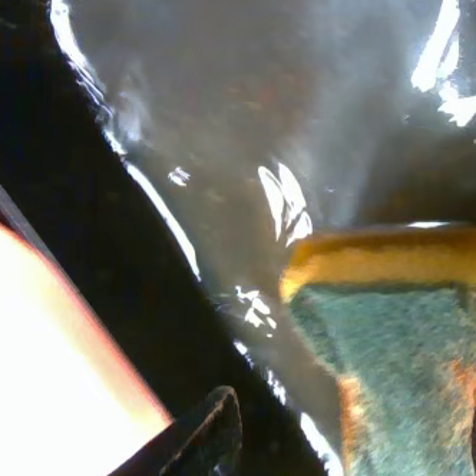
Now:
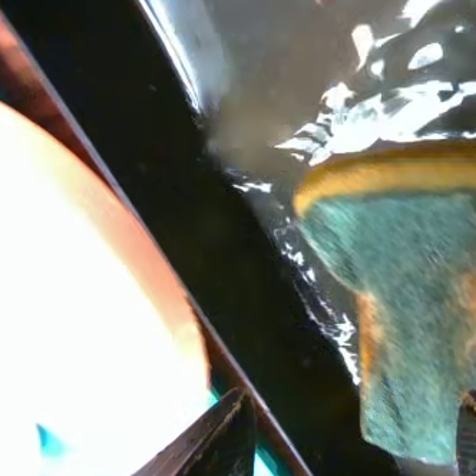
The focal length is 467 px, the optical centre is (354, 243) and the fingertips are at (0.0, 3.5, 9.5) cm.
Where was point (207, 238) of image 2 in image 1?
[170, 340]
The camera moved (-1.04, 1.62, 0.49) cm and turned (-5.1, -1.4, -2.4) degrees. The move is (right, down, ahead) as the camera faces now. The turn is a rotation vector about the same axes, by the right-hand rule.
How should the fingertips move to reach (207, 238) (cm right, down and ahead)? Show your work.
In image 1: (170, 340)
Lens distortion: small
With the camera's turn undone = (170, 340) rotated by (5.1, 1.4, 2.4) degrees = (183, 289)
Parallax in y = 289 - 238 = 51 px
Pixels from centre = 289 - 243 = 46 px
Depth = (focal length * move down - pixels from centre * move ahead) / parallax = (467 * 1.62 - 46 * 0.49) / 51 = (756.54 - 22.54) / 51 = 734 / 51 = 14.4 cm
Right of the camera = (x - centre x) * depth / focal length = (207 - 354) * 14.4 / 467 = -4.5 cm
Down from the camera = (y - centre y) * depth / focal length = (238 - 243) * 14.4 / 467 = -0.2 cm
From the fingertips = (right, down, depth) - fingertips = (-4.5, -0.2, 14.4) - (0.0, 3.5, 9.5) = (-4.5, -3.7, 4.9) cm
Between the fingers? no
